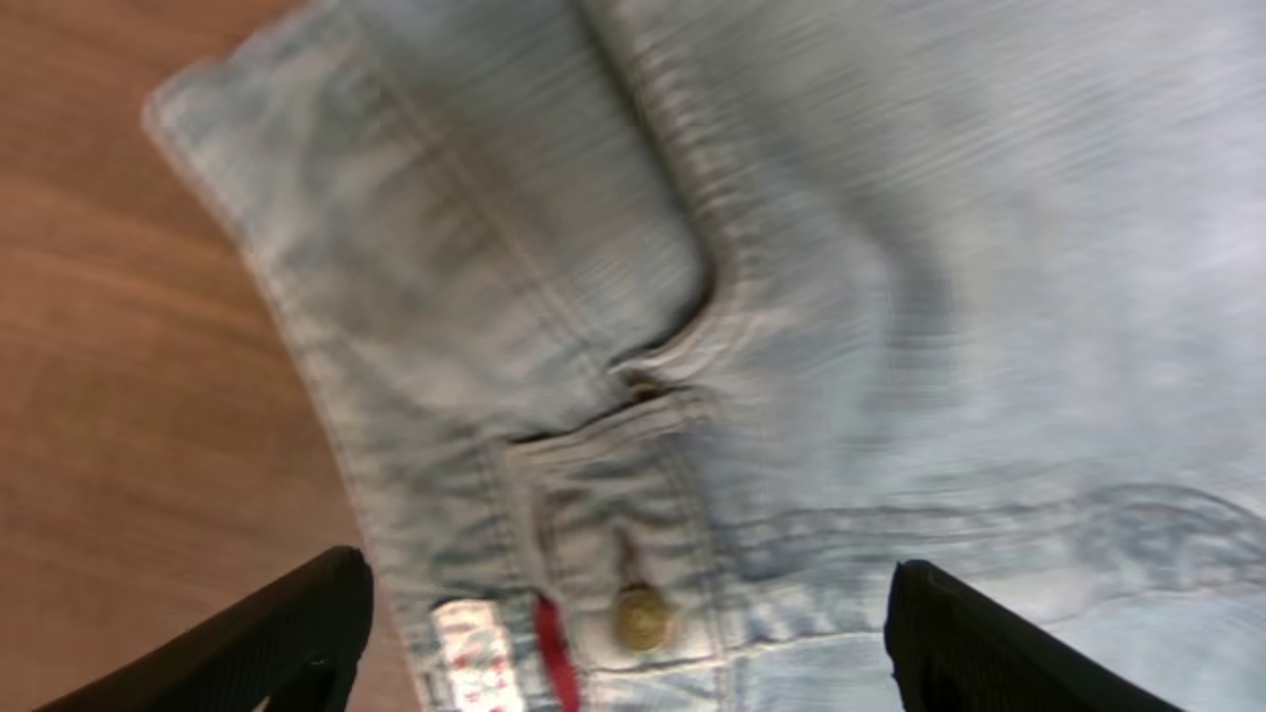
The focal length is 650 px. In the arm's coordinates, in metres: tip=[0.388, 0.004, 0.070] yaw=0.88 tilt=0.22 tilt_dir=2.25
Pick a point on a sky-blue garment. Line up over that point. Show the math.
Sky-blue garment: at (762, 283)
Going straight down, the gripper lands at: (619, 415)
Error right in the picture: about 0.036 m
Error up in the picture: about 0.035 m
Picture right, in the arm's axes = (cos(yaw), sin(yaw)) = (cos(0.88), sin(0.88)) = (0.637, 0.771)
Picture up, in the arm's axes = (-sin(yaw), cos(yaw)) = (-0.771, 0.637)
Move = error right * picture right + error up * picture up = 0.036 * (0.637, 0.771) + 0.035 * (-0.771, 0.637) = (-0.004, 0.050) m
Target = tip + move = (0.388, 0.004) + (-0.004, 0.050) = (0.384, 0.054) m
Distance to move = sqrt((-0.004)^2 + 0.050^2) = 0.050 m
Lined up before the move (within 0.02 m)? 0.050 >= 0.02, so no
